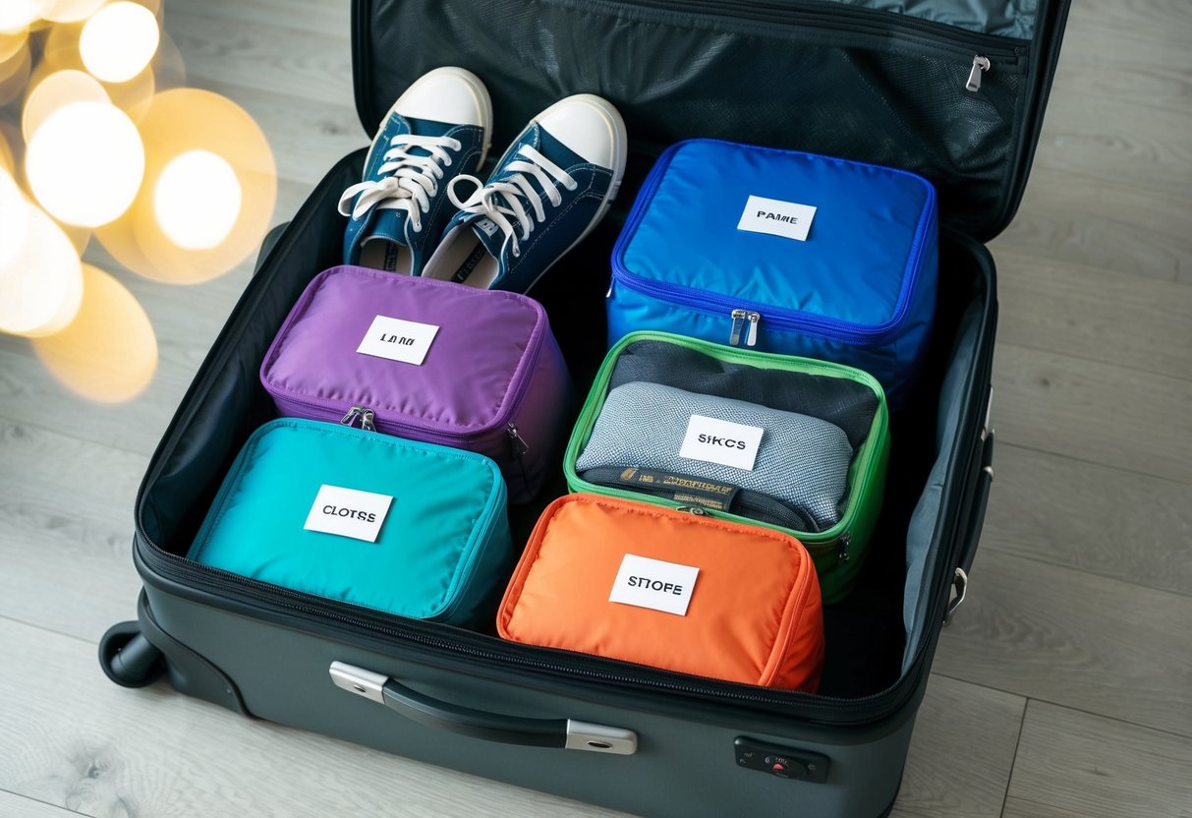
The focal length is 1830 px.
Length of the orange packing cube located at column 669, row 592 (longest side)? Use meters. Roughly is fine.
0.2 meters
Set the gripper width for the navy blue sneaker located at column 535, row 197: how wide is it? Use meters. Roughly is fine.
0.1 meters
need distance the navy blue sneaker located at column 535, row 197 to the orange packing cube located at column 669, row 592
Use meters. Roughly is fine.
0.4 meters
